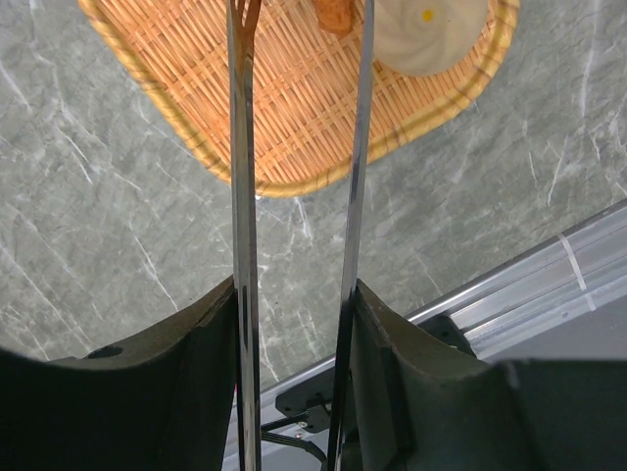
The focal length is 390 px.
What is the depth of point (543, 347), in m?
0.363
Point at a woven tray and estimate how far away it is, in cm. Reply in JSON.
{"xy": [168, 41], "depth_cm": 20.9}
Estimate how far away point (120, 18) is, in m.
0.199
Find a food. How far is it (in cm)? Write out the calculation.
Location: (336, 20)
Opposite edges: (317, 17), (352, 17)
Span in pixels = 352 - 317 = 35 px
Real span: about 1.9 cm
Depth = focal length * real span / span in pixels = 390 * 1.9 / 35 = 21.2 cm
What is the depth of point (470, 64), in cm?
21.2
